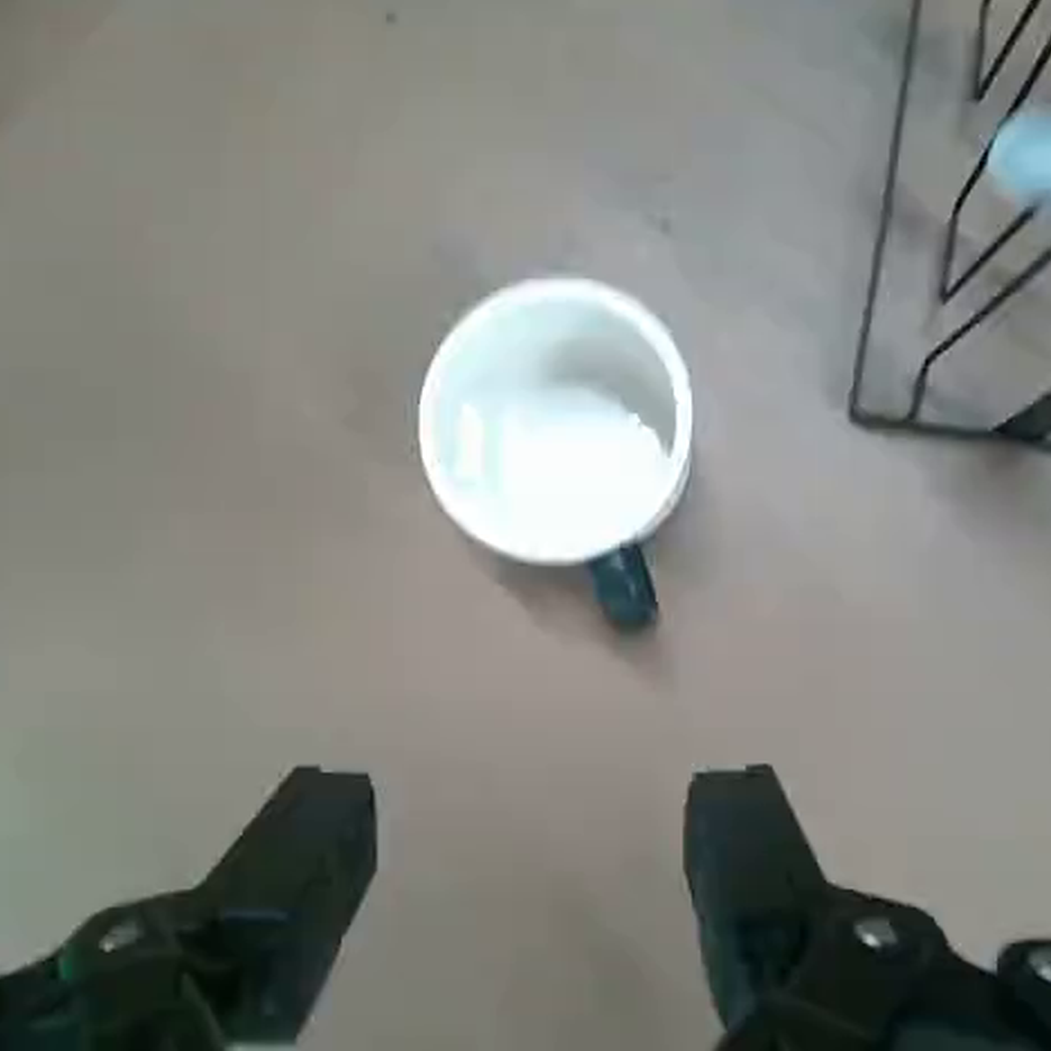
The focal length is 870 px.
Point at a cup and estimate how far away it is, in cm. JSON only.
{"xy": [555, 400], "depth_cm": 38.1}
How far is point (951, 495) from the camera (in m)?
0.355
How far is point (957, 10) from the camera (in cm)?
36.7
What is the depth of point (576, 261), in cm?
38.7
